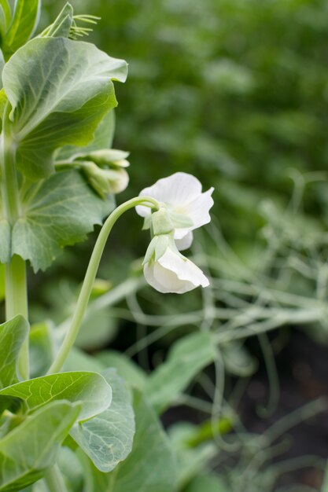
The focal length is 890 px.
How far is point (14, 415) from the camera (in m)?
0.353
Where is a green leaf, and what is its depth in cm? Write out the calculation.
Location: (56, 218)
Edges: (12, 254), (88, 186)
Size in the image = √((88 - 12)² + (254 - 186)²) = 102 px
Physical size ≈ 4.4 cm
Distance = focal length × physical size / size in the image = 890 × 4.4 / 102 = 38.4 cm
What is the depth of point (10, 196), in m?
0.358
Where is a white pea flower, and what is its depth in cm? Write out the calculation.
Location: (169, 260)
Edges: (152, 214), (182, 293)
Size in the image = √((182 - 152)² + (293 - 214)²) = 85 px
Physical size ≈ 3.1 cm
Distance = focal length × physical size / size in the image = 890 × 3.1 / 85 = 32.5 cm
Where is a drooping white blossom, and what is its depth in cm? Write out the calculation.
Location: (181, 204)
Edges: (162, 178), (197, 227)
Size in the image = √((197 - 162)² + (227 - 178)²) = 60 px
Physical size ≈ 2.3 cm
Distance = focal length × physical size / size in the image = 890 × 2.3 / 60 = 34.1 cm
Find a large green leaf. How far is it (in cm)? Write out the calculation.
Location: (108, 428)
Edges: (98, 468), (120, 378)
Size in the image = √((120 - 98)² + (468 - 378)²) = 93 px
Physical size ≈ 3.6 cm
Distance = focal length × physical size / size in the image = 890 × 3.6 / 93 = 34.5 cm
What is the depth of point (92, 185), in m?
0.388
